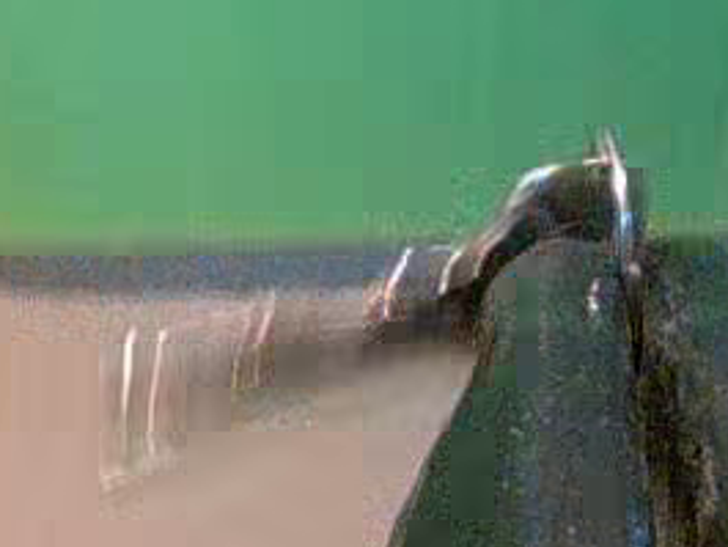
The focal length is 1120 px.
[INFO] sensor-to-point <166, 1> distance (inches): 16
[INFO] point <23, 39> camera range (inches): 16
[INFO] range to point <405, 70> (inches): 17
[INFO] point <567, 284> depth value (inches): 3
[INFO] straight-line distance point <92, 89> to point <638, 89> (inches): 8
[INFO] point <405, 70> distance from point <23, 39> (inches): 5
